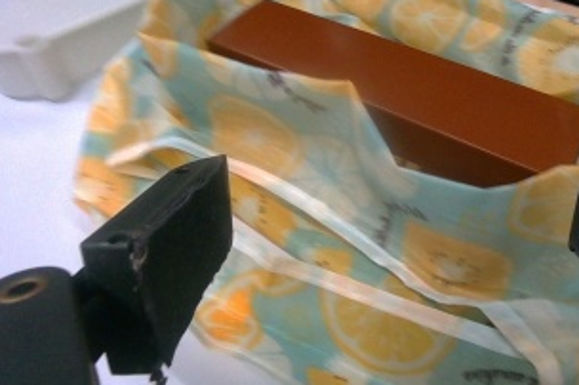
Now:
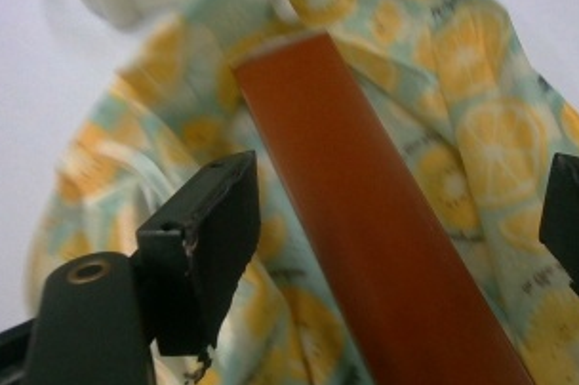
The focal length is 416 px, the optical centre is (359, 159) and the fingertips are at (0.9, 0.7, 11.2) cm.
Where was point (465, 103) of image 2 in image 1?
[387, 8]
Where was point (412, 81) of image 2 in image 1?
[339, 22]
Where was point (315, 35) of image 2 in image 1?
[258, 1]
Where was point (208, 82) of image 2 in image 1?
[194, 55]
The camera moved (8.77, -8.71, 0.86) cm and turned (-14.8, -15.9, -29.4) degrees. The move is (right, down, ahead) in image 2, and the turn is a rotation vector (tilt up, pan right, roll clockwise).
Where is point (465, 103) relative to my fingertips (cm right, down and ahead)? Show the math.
In image 1: (387, 8)
Lens distortion: small
Without the rotation = (387, 8) rotated by (14.8, 15.9, 29.4) degrees = (638, -70)
Parallax in x = 638 - 465 = 173 px
Pixels from centre = 638 - 359 = 279 px
Depth = (focal length * move right - pixels from centre * move ahead) / parallax = (416 * 8.77 - 279 * 0.86) / 173 = (3648.32 - 239.94) / 173 = 3408.38 / 173 = 19.7 cm
Right of the camera = (x - centre x) * depth / focal length = (465 - 359) * 19.7 / 416 = 5.0 cm
Down from the camera = (y - centre y) * depth / focal length = (103 - 159) * 19.7 / 416 = -2.7 cm
From the fingertips = (right, down, depth) - fingertips = (5.0, -2.7, 19.7) - (0.9, 0.7, 11.2) = (4.1, -3.4, 8.5) cm
Would the fingertips close on that exact spot? no
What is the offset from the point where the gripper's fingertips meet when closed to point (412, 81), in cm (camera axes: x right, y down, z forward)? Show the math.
In image 1: (339, 22)
Lens distortion: small
Without the rotation = (339, 22) rotated by (14.8, 15.9, 29.4) degrees = (572, -76)
Parallax in x = 572 - 412 = 160 px
Pixels from centre = 572 - 359 = 213 px
Depth = (focal length * move right - pixels from centre * move ahead) / parallax = (416 * 8.77 - 213 * 0.86) / 160 = (3648.32 - 183.18) / 160 = 3465.14 / 160 = 21.7 cm
Right of the camera = (x - centre x) * depth / focal length = (412 - 359) * 21.7 / 416 = 2.8 cm
Down from the camera = (y - centre y) * depth / focal length = (81 - 159) * 21.7 / 416 = -4.1 cm
From the fingertips = (right, down, depth) - fingertips = (2.8, -4.1, 21.7) - (0.9, 0.7, 11.2) = (1.9, -4.8, 10.5) cm
Would the fingertips close on that exact spot? no
